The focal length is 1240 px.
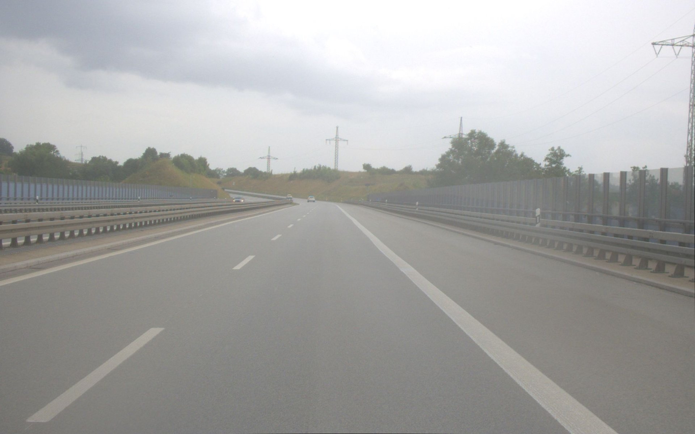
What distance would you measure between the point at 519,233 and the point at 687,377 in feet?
111

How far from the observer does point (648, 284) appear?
22.1 m

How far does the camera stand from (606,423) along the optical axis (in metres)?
8.51

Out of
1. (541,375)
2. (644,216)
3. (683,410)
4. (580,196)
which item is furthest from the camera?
(580,196)

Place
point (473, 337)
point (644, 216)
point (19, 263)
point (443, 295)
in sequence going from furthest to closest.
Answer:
point (644, 216) > point (19, 263) > point (443, 295) > point (473, 337)

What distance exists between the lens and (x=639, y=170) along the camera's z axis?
32620mm

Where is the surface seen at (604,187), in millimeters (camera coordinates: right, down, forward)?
(7652, -726, 36597)

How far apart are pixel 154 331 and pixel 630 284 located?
431 inches

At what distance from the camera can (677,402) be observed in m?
9.50

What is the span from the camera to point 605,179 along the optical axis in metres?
36.6

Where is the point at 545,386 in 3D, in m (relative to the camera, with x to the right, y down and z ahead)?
(1.63, 1.41, 10.12)

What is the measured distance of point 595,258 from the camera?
29881 mm

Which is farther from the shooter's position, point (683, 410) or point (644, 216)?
point (644, 216)

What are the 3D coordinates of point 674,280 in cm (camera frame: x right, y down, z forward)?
(592, 122, 2225)

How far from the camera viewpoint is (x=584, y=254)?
31.8 meters

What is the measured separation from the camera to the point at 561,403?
30.6 ft

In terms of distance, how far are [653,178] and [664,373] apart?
66.5ft

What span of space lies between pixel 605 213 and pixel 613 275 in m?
11.8

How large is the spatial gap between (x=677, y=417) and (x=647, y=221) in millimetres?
23391

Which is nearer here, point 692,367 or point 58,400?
point 58,400

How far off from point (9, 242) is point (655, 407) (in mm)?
21496

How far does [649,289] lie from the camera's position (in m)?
21.1

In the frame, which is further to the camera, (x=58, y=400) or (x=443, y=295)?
(x=443, y=295)
